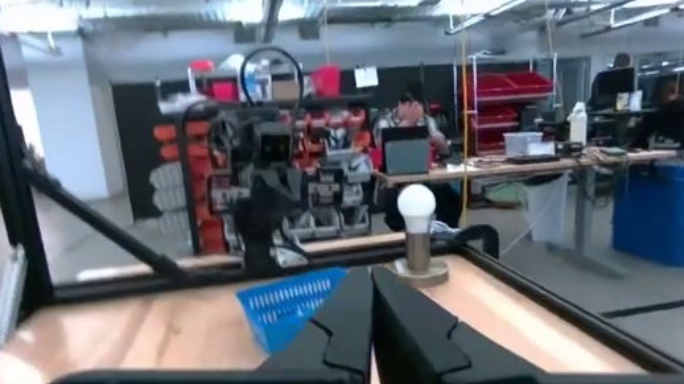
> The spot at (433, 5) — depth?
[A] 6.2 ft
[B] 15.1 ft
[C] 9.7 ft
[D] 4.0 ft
B
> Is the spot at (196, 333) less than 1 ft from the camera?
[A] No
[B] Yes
A
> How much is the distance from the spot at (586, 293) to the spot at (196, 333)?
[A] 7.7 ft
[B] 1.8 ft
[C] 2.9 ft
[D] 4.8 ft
A
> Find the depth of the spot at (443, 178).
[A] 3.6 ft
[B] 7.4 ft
B
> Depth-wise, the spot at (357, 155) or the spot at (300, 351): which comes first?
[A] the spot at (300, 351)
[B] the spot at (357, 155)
A
